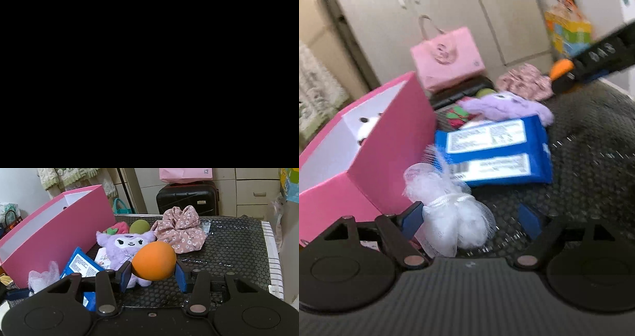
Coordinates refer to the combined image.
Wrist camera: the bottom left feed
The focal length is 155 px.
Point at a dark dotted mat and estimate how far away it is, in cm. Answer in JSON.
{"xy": [226, 252], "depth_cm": 22.4}
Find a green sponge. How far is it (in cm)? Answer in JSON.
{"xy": [140, 226], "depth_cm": 29.6}
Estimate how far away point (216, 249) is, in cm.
23.6
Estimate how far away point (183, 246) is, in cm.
24.0
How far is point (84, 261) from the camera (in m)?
0.231
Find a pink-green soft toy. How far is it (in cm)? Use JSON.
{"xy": [116, 229], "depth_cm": 29.4}
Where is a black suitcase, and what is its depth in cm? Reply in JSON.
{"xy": [187, 199], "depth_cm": 82.7}
